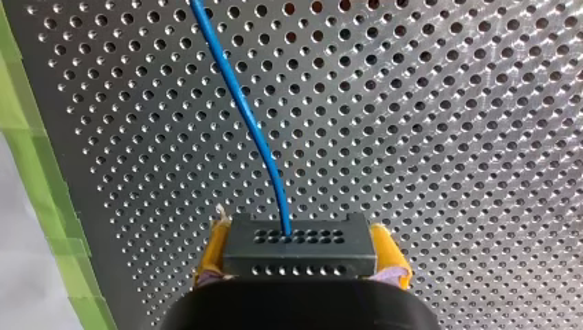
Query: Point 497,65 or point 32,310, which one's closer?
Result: It's point 497,65.
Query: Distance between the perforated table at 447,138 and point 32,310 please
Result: Roughly 0.51 m.
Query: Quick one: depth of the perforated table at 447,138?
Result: Estimated at 0.35 m.
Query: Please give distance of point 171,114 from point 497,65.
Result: Around 0.26 m.
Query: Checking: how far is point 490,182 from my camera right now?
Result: It's about 0.37 m away.
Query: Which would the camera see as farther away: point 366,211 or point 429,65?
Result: Point 366,211 is deeper.
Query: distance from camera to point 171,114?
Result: Depth: 0.35 m.
